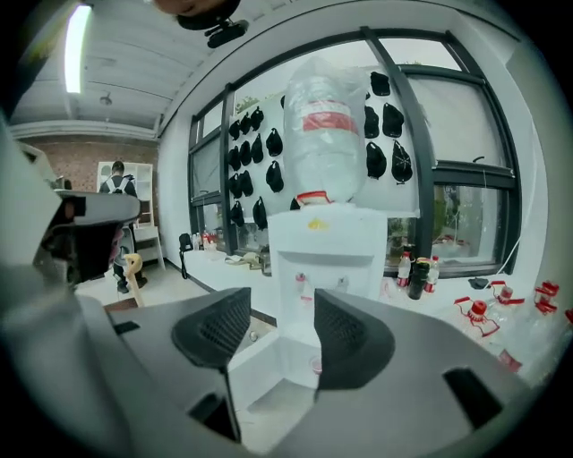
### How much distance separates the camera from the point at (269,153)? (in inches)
Around 42.9 inches

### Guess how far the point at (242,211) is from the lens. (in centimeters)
Around 133.6 centimeters

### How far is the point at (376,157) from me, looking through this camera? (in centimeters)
Around 70.3 centimeters

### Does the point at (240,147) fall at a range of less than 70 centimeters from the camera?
No

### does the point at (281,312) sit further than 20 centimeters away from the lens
Yes

